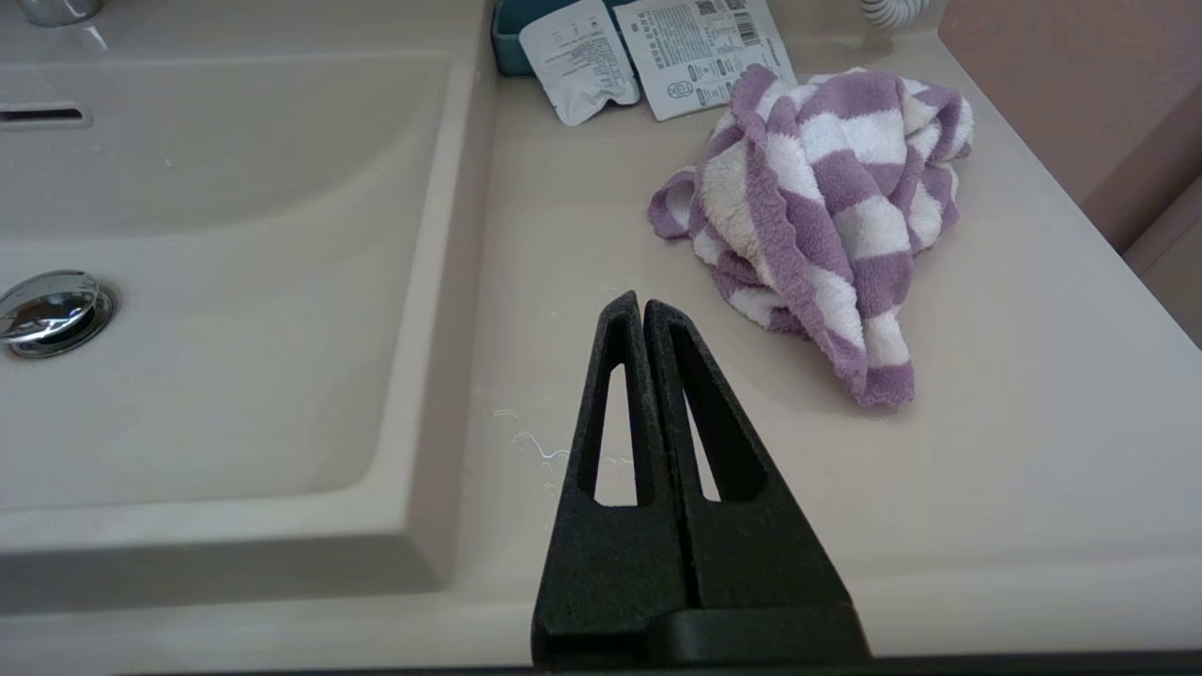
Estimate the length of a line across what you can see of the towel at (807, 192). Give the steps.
Physical size ~ 13.6 cm
Edge pixels: (773, 331), (837, 73)
Apparent size = sqrt((837 - 773)**2 + (331 - 73)**2) = 266 px
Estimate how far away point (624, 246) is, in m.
0.361
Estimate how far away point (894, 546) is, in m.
0.249
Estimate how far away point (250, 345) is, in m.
0.369
